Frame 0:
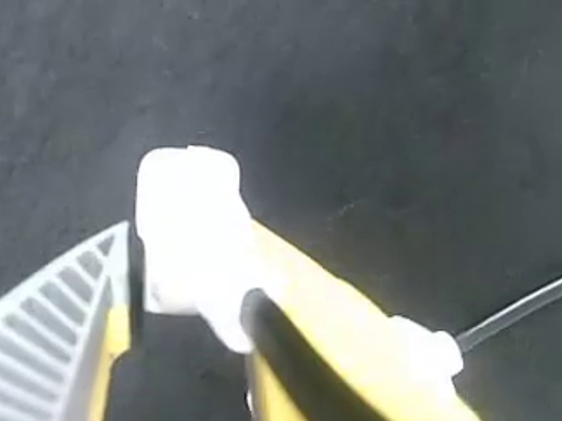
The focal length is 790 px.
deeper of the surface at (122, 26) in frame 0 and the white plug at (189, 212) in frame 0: the surface at (122, 26) in frame 0
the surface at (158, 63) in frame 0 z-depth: 19.0 cm
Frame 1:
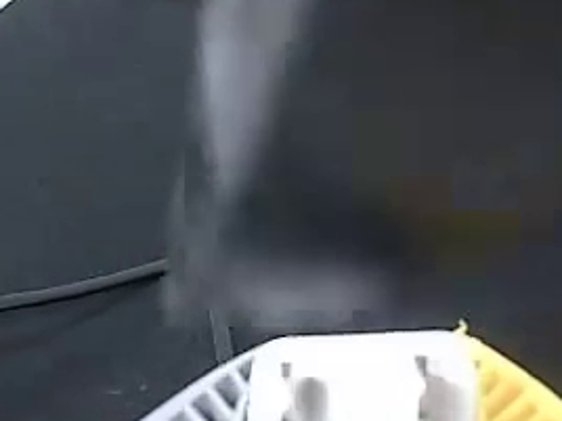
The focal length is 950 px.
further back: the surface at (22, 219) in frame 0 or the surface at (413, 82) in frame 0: the surface at (413, 82) in frame 0
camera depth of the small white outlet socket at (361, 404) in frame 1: 10.5 cm
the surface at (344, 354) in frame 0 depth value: 10.2 cm
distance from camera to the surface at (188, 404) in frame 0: 20.6 cm
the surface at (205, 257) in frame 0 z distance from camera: 12.5 cm
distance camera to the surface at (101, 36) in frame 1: 47.5 cm
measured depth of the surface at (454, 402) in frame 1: 10.6 cm
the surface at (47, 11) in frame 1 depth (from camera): 51.0 cm
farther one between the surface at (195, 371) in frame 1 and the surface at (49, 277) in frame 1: the surface at (49, 277) in frame 1
